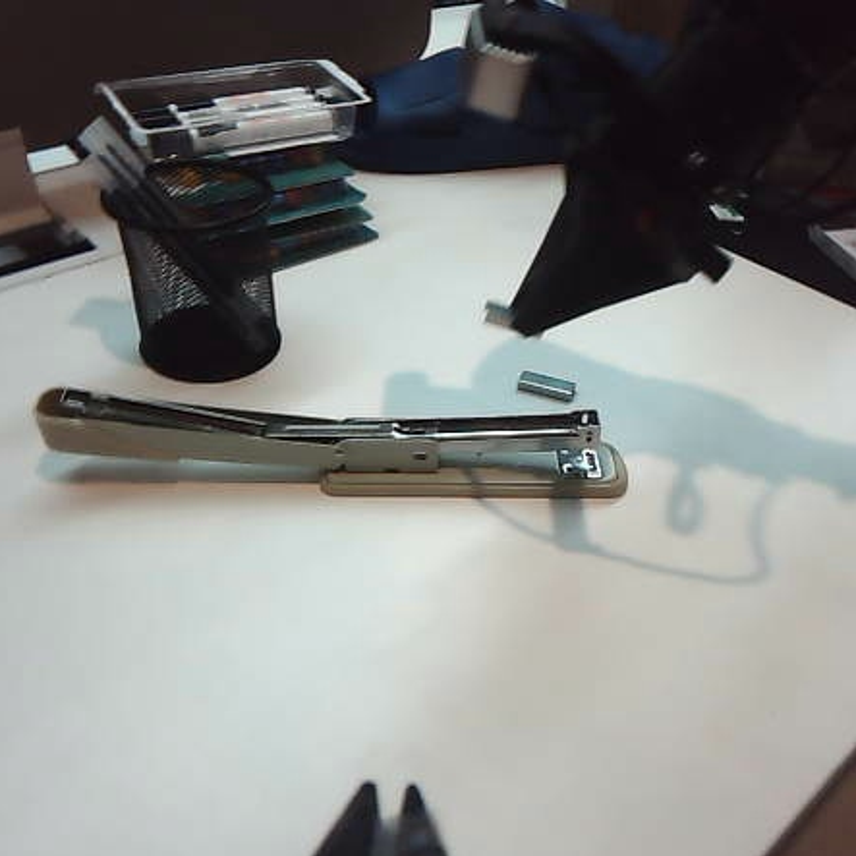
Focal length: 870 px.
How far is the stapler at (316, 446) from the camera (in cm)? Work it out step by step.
Physical size ≈ 29.1 cm
Endpoints: (44, 435), (621, 459)
Apparent size = √((621 - 44)² + (459 - 435)²) = 577 px
Depth = focal length × physical size / apparent size = 870 × 29.1 / 577 = 43.9 cm
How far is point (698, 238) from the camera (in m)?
0.32
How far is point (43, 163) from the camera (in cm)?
70.9
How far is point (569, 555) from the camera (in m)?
0.43
